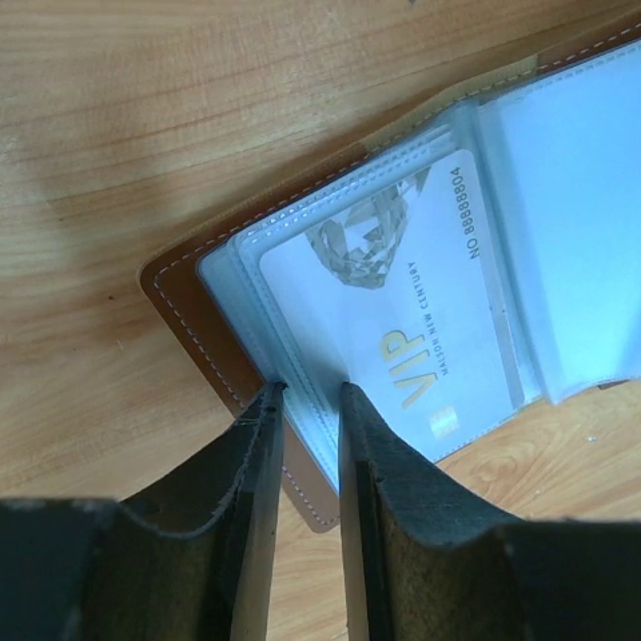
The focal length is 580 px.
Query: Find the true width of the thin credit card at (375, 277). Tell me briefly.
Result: 50 mm
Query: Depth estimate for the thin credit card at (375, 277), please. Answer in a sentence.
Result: It's roughly 136 mm from the lens.
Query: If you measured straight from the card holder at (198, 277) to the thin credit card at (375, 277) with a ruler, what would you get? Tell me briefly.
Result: Somewhere around 41 mm.
